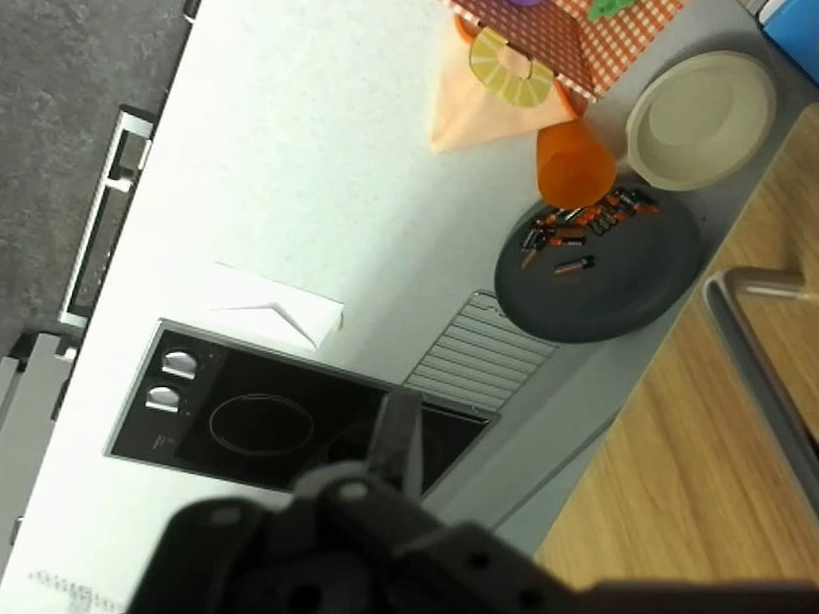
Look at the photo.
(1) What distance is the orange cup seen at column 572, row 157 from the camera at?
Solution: about 0.732 m
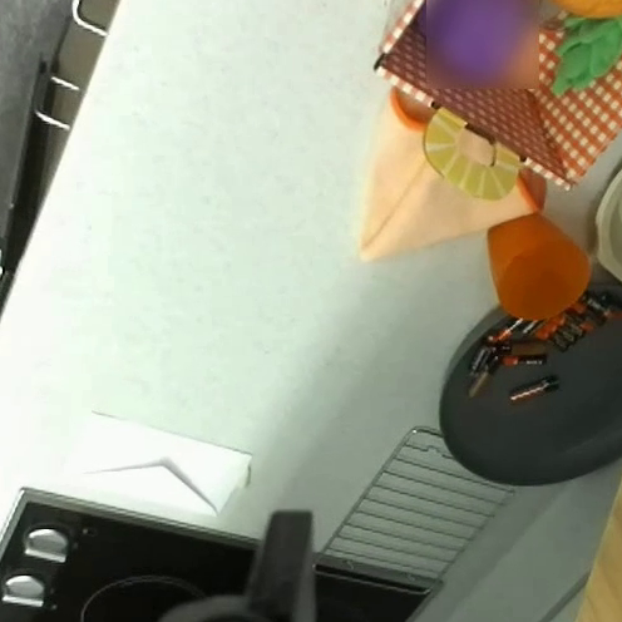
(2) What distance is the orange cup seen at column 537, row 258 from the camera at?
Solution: about 0.760 m
